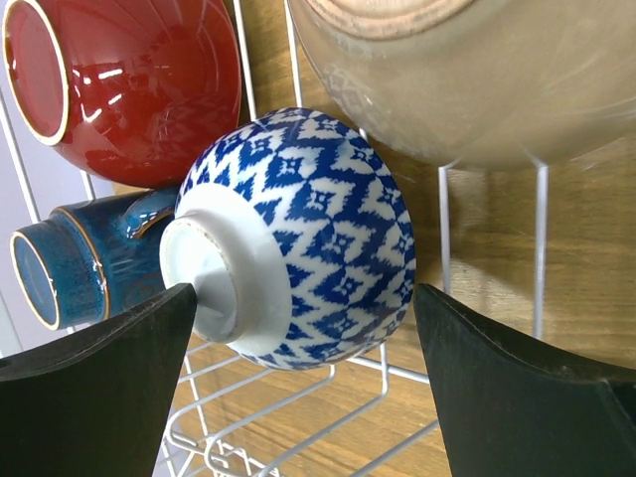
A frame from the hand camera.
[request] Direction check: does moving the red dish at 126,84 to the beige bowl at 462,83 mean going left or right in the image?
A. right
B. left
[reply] A
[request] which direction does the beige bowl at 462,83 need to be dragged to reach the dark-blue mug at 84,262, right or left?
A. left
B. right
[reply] A
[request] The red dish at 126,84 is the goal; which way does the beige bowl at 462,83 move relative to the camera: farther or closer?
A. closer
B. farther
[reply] B
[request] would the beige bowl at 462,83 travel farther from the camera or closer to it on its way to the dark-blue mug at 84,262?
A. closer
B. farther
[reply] B
